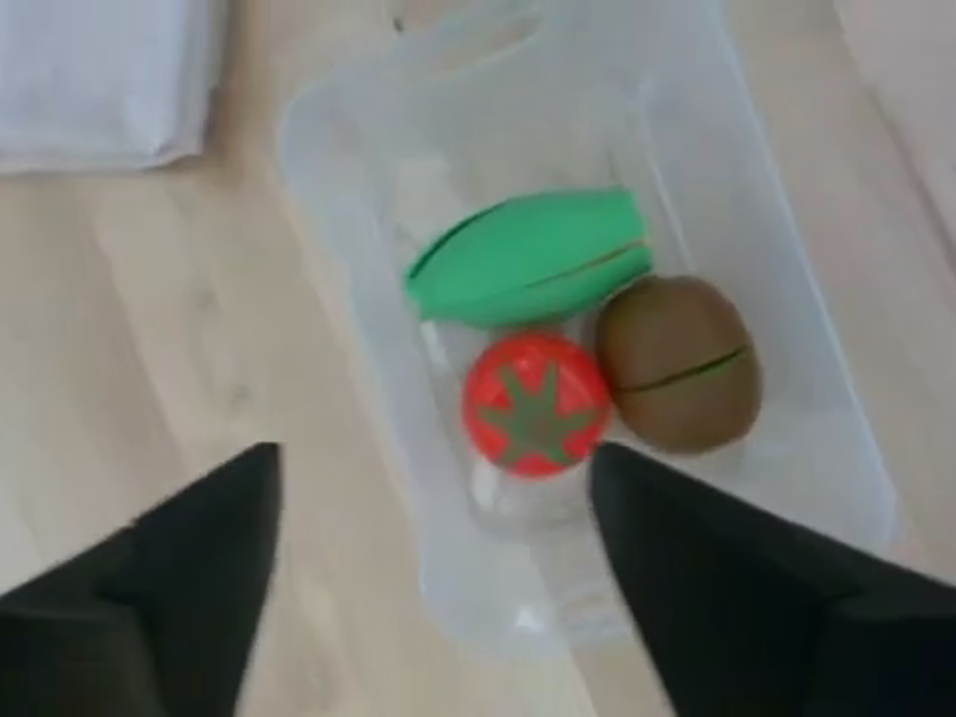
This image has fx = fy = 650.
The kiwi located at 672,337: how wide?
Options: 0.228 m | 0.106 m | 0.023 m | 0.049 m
0.049 m
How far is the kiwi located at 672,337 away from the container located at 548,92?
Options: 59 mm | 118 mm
118 mm
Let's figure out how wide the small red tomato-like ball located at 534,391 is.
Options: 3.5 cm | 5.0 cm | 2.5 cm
5.0 cm
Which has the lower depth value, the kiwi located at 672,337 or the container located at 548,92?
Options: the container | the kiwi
the kiwi
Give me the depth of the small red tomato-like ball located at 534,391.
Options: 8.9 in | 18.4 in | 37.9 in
8.9 in
